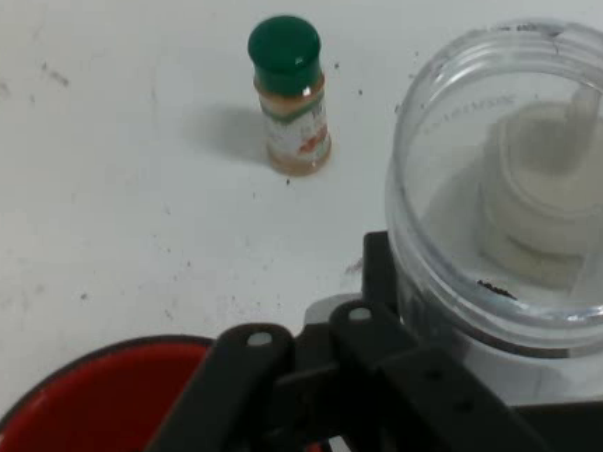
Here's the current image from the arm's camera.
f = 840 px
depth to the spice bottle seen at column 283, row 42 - 42 cm
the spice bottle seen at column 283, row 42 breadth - 3 cm
